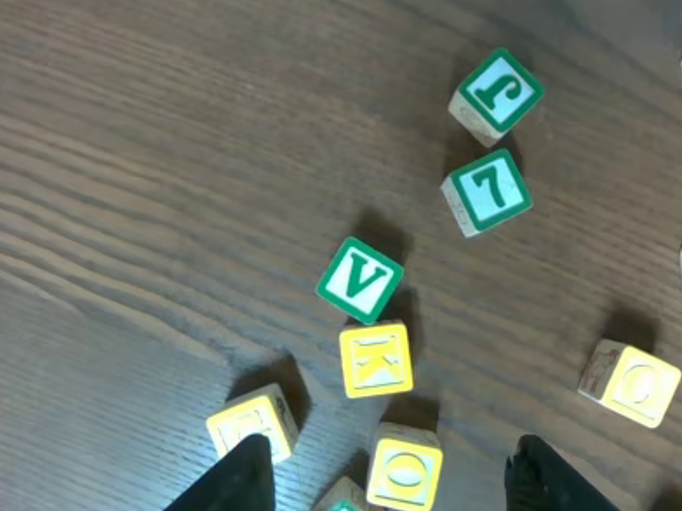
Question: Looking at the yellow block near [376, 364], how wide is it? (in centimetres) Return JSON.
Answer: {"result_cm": 3.0}

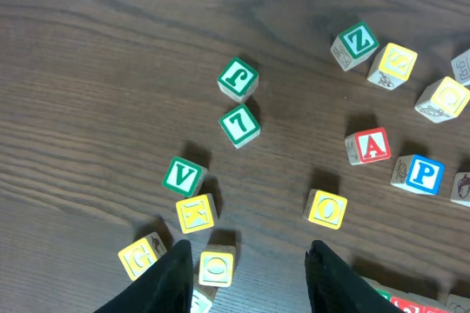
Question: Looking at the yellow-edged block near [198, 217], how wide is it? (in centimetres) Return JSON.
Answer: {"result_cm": 3.4}

